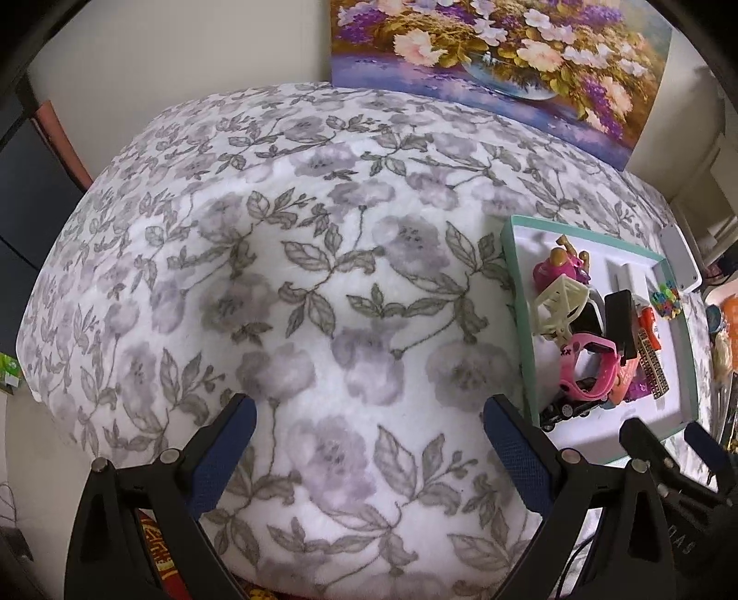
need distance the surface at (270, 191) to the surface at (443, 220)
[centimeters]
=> Approx. 18.9 cm.
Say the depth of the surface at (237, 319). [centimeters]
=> Approx. 22.3 cm.
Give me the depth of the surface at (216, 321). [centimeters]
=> Approx. 22.3 cm.
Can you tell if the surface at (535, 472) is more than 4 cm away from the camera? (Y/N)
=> Y.
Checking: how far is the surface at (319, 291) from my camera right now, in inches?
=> Approx. 9.1 in.
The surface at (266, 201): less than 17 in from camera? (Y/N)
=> Y.
